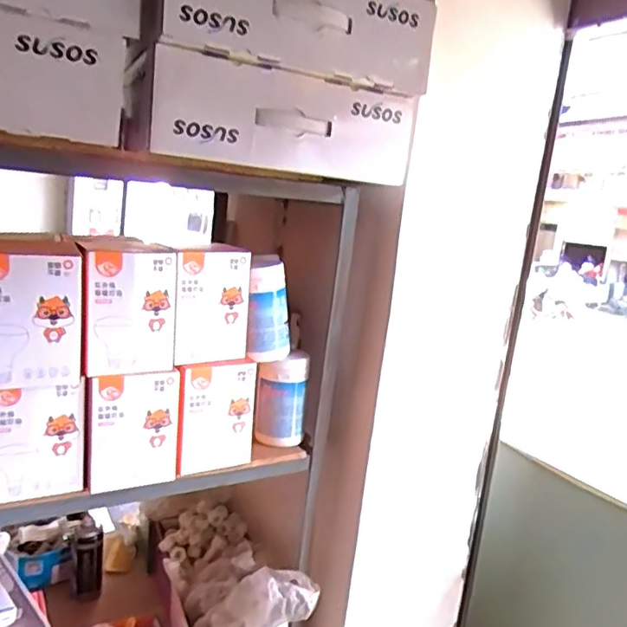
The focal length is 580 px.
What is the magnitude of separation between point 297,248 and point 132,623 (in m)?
0.810

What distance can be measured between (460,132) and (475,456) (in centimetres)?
62.3

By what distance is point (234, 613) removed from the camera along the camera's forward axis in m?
1.062

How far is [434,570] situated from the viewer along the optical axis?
1186mm

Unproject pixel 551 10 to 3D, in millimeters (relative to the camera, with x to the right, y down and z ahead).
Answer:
(416, -530, 1018)

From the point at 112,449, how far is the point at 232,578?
46.3cm

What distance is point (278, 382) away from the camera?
3.297 ft

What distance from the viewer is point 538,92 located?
1049 mm

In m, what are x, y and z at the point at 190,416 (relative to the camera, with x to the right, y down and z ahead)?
(-0.183, 0.155, 0.870)

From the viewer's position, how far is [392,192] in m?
0.938

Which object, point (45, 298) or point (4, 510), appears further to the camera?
point (4, 510)

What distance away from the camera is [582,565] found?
1.133 metres

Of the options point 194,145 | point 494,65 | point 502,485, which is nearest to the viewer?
point 194,145

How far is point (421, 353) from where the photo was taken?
1072 millimetres

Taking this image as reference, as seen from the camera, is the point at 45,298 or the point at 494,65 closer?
the point at 45,298

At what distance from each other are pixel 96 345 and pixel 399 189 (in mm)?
508

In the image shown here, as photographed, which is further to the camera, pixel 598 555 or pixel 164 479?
pixel 598 555

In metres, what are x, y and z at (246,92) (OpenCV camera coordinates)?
(-0.084, -0.277, 0.729)

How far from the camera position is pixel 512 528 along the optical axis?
1230mm

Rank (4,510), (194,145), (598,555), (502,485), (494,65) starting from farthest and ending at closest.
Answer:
(502,485)
(598,555)
(494,65)
(4,510)
(194,145)

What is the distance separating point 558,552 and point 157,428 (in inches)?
33.33

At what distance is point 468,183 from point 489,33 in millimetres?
245

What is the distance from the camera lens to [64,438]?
0.794 m
